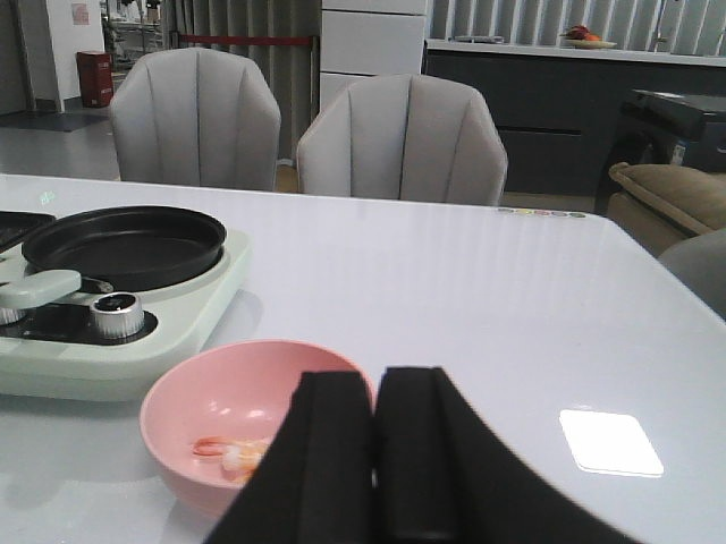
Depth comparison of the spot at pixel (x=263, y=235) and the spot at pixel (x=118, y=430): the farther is the spot at pixel (x=263, y=235).
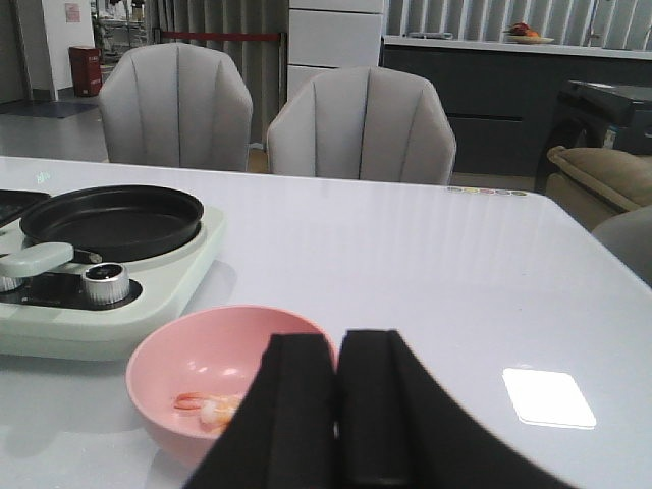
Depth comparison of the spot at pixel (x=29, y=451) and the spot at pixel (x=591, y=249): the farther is the spot at pixel (x=591, y=249).
